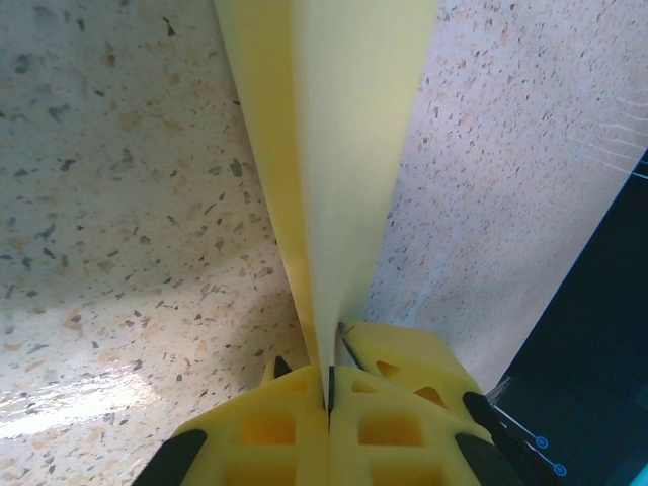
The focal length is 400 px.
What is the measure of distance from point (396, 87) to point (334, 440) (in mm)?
104

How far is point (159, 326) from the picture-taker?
0.107 m

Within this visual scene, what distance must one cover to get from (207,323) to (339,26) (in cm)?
9.0

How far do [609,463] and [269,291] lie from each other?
26.76 inches

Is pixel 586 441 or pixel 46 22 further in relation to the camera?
pixel 586 441

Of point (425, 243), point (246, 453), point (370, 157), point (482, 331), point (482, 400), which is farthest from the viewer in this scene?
point (482, 331)

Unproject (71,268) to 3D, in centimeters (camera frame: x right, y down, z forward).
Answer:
(-5.4, 0.6, 8.3)

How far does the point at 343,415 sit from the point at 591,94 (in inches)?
11.20

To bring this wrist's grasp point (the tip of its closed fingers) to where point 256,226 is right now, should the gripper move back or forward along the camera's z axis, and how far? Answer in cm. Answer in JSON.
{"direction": "forward", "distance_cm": 2.1}

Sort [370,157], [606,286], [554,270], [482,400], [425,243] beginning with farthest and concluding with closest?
[606,286]
[554,270]
[425,243]
[370,157]
[482,400]

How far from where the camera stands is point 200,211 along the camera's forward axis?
0.098 meters

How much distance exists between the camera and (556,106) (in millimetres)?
224

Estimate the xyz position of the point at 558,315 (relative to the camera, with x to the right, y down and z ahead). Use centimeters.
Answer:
(36.5, 11.3, 60.8)

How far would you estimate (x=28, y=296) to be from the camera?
0.080m

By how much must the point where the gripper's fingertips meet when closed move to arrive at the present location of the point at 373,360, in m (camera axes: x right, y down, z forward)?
(0.013, -0.001, 0.019)

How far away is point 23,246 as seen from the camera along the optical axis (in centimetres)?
7.5

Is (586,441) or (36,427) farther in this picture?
(586,441)

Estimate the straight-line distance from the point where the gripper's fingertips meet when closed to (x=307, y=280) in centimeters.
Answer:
3.6

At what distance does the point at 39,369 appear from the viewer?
0.090m

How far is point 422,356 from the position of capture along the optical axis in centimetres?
11.4

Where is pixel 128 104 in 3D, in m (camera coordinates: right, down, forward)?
(-0.038, -0.027, 0.076)

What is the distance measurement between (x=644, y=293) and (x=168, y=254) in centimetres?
66.5

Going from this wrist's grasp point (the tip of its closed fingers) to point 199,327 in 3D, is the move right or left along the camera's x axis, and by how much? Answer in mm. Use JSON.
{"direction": "left", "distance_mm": 38}

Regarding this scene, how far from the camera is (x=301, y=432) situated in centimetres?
6.4

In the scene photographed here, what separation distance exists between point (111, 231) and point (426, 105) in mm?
110

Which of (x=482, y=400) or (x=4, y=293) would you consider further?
(x=482, y=400)

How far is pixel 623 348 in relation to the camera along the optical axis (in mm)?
560
